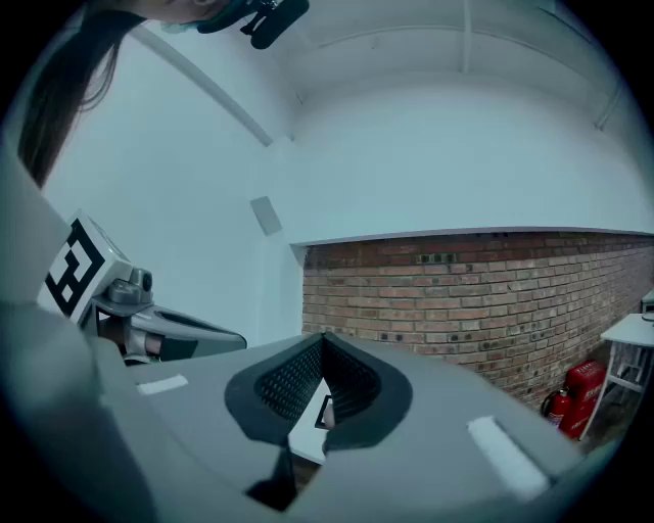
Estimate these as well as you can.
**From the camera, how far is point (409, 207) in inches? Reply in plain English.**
The camera is separated from point (409, 207) by 26.5 inches.

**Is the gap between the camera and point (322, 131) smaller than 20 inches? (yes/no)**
no

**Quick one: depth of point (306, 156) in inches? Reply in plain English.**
The estimated depth of point (306, 156) from the camera is 39.0 inches.

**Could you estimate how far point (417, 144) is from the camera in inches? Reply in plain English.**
Measured from the camera, point (417, 144) is 28.0 inches away.

